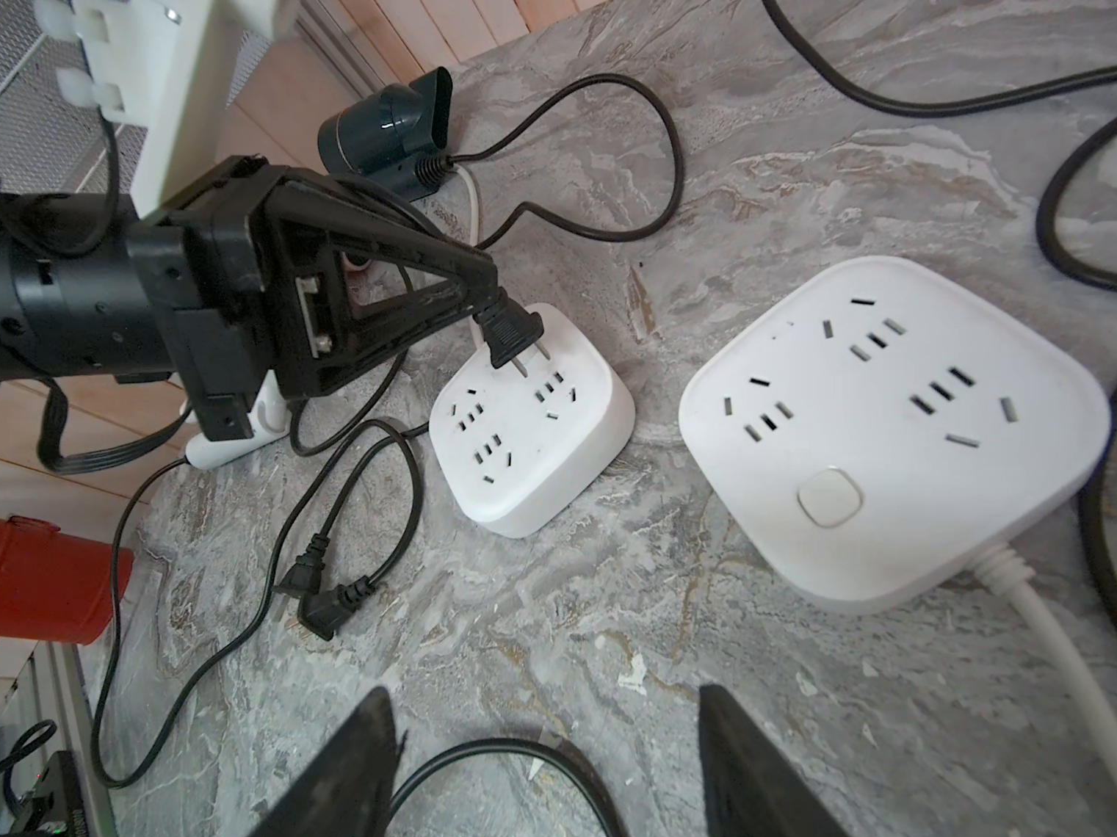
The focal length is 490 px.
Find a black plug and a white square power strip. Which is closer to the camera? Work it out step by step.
Black plug: at (301, 582), depth ~ 31.0 cm
White square power strip: at (531, 429), depth ~ 23.6 cm
Compare the depths: 23.6 < 31.0
Answer: white square power strip
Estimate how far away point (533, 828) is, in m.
0.19
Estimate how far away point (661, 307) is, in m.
0.26
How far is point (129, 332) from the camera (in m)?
0.16
